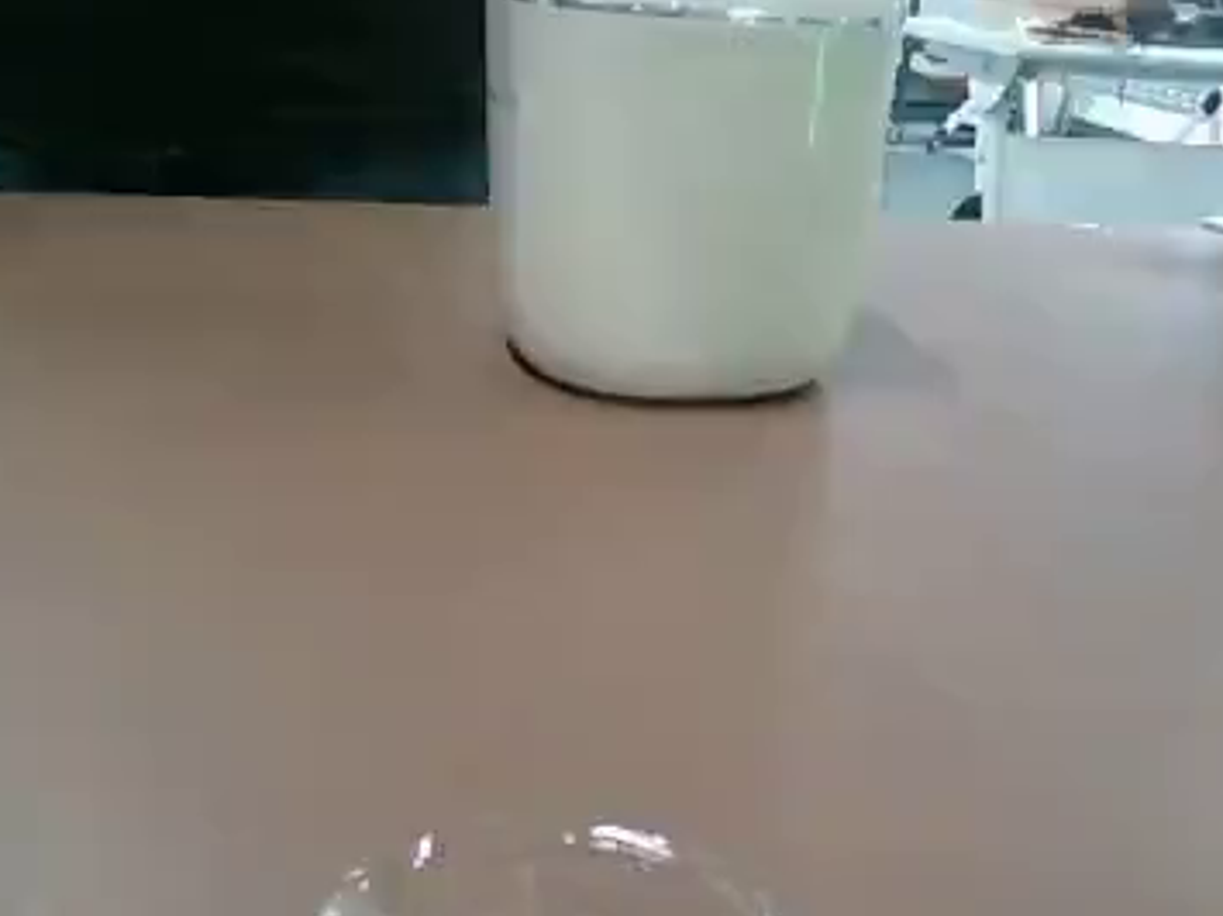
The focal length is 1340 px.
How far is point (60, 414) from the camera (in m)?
0.407
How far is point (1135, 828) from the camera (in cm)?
26.0
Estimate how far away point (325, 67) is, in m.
0.705
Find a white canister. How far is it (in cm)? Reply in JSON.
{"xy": [687, 91], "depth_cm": 39.8}
